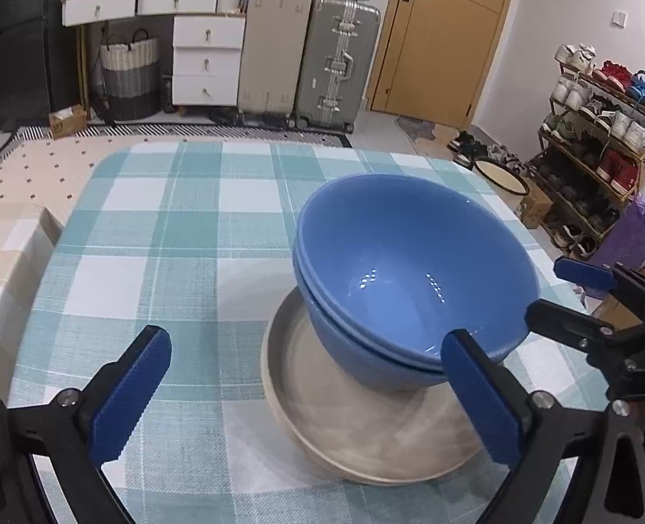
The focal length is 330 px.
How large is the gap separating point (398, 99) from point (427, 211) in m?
3.162

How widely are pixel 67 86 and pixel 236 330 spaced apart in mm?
2507

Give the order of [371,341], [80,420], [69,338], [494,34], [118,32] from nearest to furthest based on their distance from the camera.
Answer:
[80,420], [371,341], [69,338], [118,32], [494,34]

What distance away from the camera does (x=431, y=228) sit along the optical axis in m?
0.316

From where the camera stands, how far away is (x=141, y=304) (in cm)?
32.7

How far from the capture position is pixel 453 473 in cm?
26.4

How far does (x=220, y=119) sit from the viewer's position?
2118mm

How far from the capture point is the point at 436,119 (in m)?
3.189

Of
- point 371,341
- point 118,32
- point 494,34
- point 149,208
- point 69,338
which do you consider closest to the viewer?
point 371,341

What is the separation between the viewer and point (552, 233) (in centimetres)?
204.1

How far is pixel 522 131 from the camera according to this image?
2.601 m

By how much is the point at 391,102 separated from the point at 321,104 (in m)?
1.129

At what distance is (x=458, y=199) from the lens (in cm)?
30.1

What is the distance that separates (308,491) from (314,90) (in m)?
2.381

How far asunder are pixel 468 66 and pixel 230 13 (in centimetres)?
254.1

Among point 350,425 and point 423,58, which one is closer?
point 350,425

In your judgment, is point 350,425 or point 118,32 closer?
point 350,425

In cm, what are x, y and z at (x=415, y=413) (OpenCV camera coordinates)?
(9.6, 15.6, 29.4)

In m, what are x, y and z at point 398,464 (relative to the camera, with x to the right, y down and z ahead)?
(0.071, 0.185, 0.246)

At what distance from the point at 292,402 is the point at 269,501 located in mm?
100

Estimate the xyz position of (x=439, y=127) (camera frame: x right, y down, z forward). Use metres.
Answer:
(1.295, -1.447, 3.135)

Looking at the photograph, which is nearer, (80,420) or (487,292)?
(80,420)

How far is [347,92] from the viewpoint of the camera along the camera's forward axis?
85.63 inches
